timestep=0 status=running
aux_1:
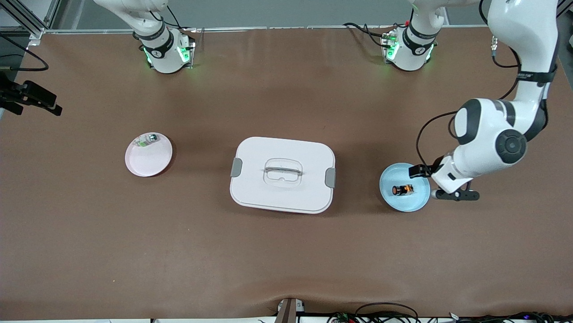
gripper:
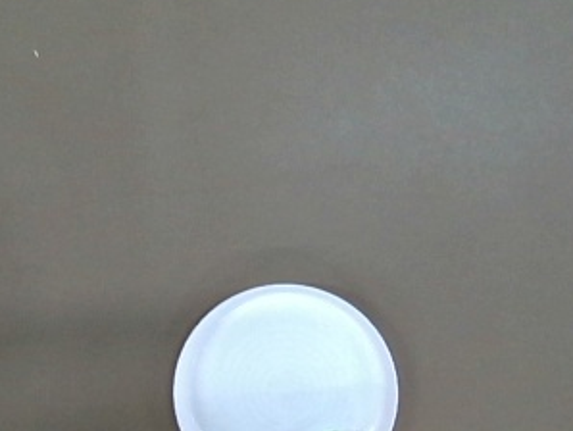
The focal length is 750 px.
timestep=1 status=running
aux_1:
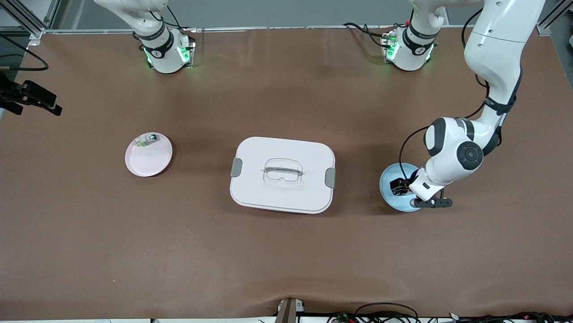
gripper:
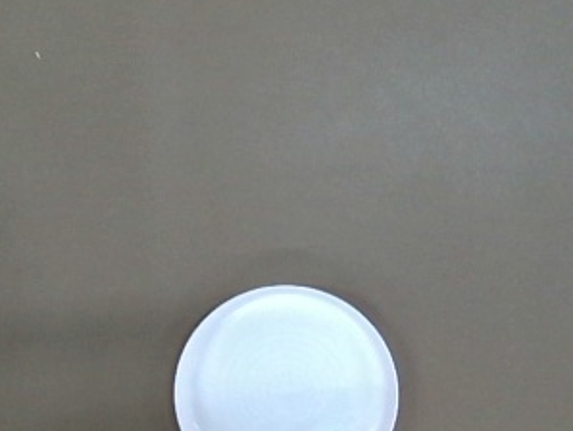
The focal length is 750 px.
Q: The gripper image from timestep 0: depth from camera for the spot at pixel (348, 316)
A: The z-distance from the camera to the spot at pixel (348, 316) is 602 mm.
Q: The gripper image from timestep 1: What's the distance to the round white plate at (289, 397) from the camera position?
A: In camera coordinates, the round white plate at (289, 397) has a depth of 613 mm.
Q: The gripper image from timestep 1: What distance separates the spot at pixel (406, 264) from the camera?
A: The distance from the camera to the spot at pixel (406, 264) is 610 mm.
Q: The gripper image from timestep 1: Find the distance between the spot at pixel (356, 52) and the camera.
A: Measured from the camera, the spot at pixel (356, 52) is 609 mm away.
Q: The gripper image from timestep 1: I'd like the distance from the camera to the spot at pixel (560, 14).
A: The camera sees the spot at pixel (560, 14) at a depth of 602 mm.
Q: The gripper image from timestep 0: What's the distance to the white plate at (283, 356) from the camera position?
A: The z-distance from the camera to the white plate at (283, 356) is 610 mm.
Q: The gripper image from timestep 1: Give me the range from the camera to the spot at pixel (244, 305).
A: The spot at pixel (244, 305) is at a depth of 607 mm.
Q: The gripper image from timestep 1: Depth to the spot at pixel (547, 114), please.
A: The z-distance from the camera to the spot at pixel (547, 114) is 604 mm.
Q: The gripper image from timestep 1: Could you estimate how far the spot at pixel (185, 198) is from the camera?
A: The range from the camera to the spot at pixel (185, 198) is 616 mm.
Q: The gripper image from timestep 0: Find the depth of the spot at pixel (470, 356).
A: The spot at pixel (470, 356) has a depth from the camera of 608 mm.
